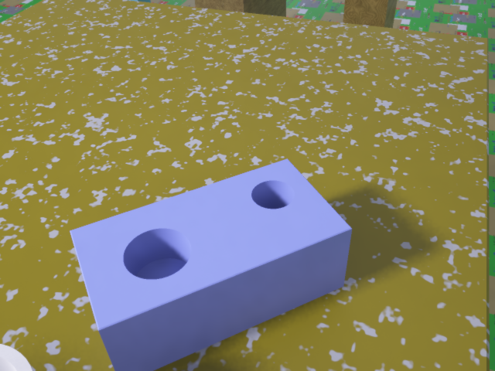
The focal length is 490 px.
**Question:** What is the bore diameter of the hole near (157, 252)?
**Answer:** Roughly 3 centimeters

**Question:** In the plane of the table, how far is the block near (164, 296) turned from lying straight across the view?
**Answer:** Roughly 26 deg

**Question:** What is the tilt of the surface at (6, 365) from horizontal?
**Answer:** Roughly 87 deg

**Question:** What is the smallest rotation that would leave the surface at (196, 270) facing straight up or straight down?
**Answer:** Roughly 0 deg

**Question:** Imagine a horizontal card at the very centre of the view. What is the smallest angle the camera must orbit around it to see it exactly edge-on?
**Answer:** Roughly 40 deg

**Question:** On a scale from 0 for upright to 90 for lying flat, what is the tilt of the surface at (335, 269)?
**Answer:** Roughly 0 deg

